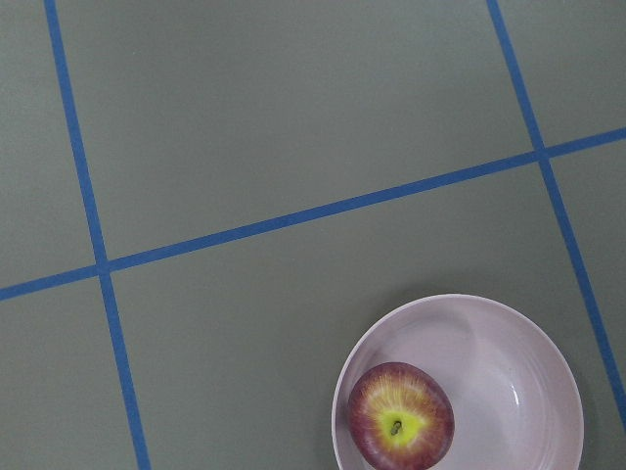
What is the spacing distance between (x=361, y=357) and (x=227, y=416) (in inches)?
4.88

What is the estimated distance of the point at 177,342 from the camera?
15.34 inches

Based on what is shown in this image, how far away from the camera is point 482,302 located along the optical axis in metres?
0.37

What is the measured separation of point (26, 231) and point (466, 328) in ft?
1.28

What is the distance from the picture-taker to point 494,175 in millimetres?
408

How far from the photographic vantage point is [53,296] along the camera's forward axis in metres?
0.39

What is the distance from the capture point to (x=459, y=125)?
0.41 m

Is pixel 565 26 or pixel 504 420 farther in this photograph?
pixel 565 26

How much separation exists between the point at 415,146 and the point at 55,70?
1.108 ft

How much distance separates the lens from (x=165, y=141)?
410 mm

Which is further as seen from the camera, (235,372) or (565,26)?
(565,26)

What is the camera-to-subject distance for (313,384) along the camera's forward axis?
386 millimetres

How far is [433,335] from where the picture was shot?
15.20 inches

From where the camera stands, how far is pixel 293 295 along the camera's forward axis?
1.295 ft

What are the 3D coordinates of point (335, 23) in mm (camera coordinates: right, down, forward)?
(21, -199, 423)

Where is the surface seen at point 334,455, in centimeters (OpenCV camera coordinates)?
(1.8, 18.3, 38.0)

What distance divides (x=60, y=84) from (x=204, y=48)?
137mm

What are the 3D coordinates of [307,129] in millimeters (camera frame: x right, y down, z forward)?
(-5, -97, 412)

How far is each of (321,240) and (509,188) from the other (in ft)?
0.57

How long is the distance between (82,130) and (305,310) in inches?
10.17
